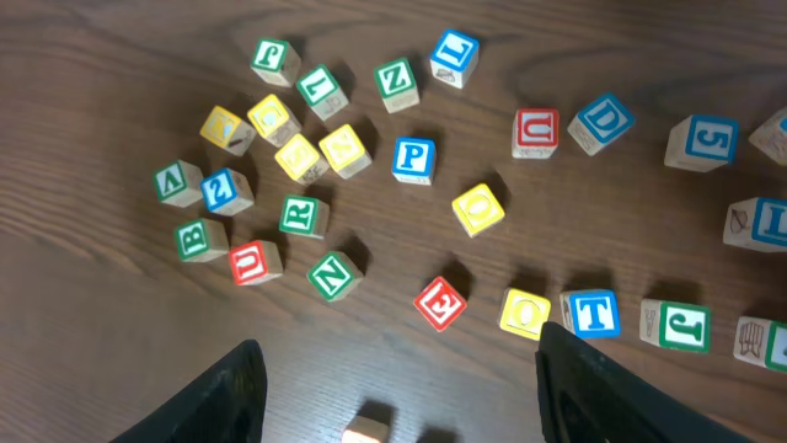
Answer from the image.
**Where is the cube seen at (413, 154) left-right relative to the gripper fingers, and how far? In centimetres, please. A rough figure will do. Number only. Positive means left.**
-2

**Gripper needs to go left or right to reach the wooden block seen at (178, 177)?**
left

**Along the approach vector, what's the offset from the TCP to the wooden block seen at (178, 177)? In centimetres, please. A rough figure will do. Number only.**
26

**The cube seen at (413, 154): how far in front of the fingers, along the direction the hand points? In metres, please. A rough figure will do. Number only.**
0.24

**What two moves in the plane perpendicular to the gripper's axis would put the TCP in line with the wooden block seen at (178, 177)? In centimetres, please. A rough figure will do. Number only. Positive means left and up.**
[19, -4]

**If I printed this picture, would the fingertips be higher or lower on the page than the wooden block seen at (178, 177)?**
lower

